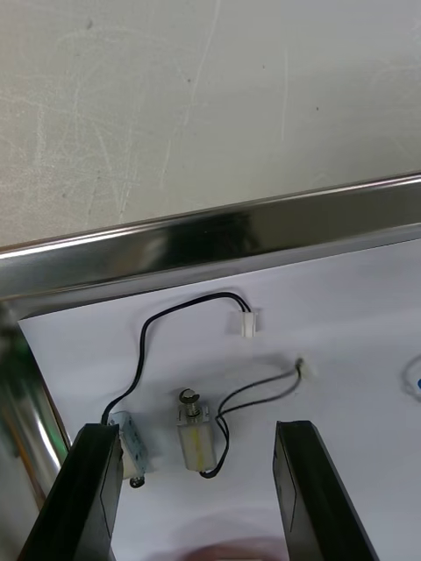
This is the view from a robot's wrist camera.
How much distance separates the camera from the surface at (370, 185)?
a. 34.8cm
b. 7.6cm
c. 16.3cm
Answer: b
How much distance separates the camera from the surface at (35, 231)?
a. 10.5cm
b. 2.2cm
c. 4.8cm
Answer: a
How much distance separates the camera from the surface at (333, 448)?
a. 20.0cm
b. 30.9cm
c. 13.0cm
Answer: c
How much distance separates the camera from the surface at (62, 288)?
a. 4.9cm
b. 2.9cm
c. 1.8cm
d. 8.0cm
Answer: d
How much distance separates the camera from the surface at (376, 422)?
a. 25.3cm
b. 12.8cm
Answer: b
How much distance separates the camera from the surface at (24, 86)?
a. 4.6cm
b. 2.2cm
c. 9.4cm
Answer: c
